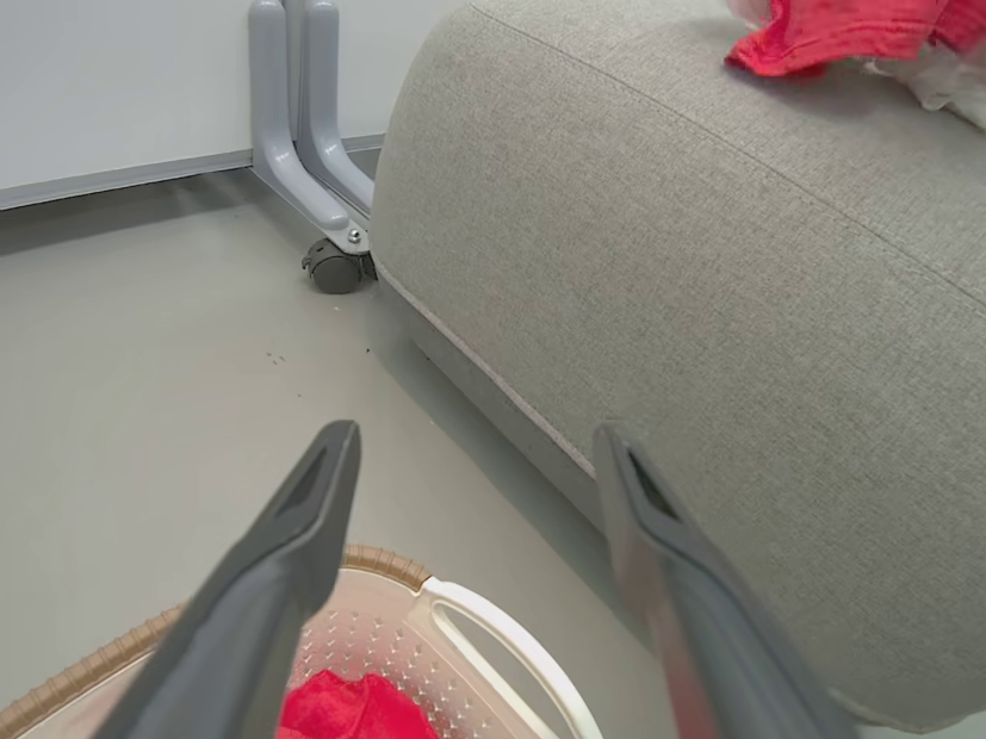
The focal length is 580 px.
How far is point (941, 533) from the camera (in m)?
0.26
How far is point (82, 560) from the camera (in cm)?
40.6
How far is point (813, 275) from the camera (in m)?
0.28
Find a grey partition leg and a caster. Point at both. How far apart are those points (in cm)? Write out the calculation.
Grey partition leg: at (323, 156), depth ~ 70.3 cm
Caster: at (334, 269), depth ~ 64.1 cm
Offset in the image plane ~ 15.6 cm
Depth offset = 70.3 - 64.1 = 6.2 cm
Total distance = sqrt(offset in the image plane**2 + depth offset**2) = sqrt(15.6**2 + 6.2**2) = 16.8 cm
